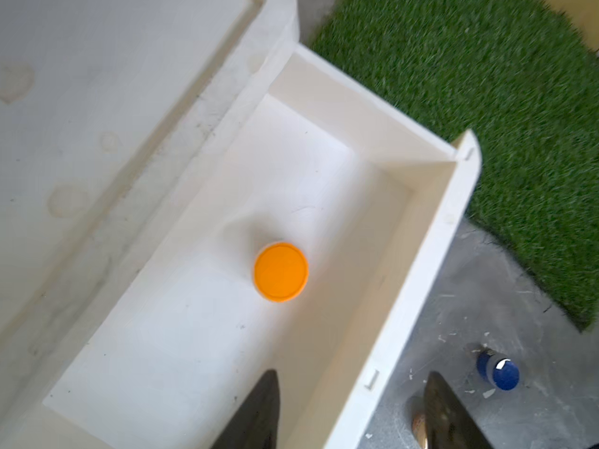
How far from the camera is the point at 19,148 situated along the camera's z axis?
15.5cm

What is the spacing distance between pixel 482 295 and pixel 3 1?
1.490 ft

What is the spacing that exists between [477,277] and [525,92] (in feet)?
0.825

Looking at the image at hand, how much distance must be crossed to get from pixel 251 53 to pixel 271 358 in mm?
173

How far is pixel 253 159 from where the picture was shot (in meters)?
0.236

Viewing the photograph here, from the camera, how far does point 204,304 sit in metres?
0.225

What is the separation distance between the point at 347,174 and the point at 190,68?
0.122 m

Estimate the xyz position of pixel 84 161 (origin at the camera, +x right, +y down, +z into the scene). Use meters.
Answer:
(-0.091, -0.026, 0.151)

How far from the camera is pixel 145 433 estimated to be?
0.218 metres

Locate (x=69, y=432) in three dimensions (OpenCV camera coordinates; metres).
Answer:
(-0.131, 0.113, 0.214)

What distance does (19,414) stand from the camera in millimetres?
139

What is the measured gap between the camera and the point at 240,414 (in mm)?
82

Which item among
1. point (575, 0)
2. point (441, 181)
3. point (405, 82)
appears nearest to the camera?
point (441, 181)

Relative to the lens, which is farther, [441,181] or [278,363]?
[278,363]

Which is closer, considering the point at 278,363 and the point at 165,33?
the point at 165,33

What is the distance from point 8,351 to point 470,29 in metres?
0.535

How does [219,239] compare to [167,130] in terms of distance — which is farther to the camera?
[219,239]

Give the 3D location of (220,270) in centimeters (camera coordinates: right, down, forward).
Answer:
(-5.1, 2.8, 22.7)

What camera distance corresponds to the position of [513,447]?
341 mm

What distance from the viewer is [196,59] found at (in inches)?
6.13

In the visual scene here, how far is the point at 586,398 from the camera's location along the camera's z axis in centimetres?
34.5

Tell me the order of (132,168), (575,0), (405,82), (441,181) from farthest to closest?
(575,0), (405,82), (441,181), (132,168)

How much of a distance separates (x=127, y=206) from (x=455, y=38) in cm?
45.8
